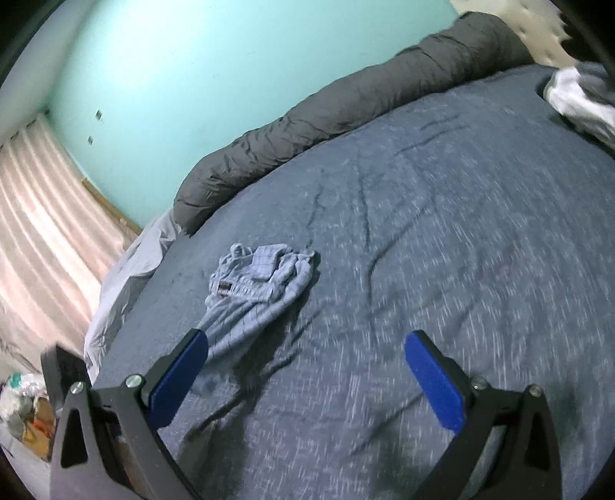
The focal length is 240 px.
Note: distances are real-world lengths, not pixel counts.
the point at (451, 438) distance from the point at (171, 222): 1.529 m.
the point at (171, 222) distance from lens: 1.260 m.
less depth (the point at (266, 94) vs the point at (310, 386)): The point at (310, 386).
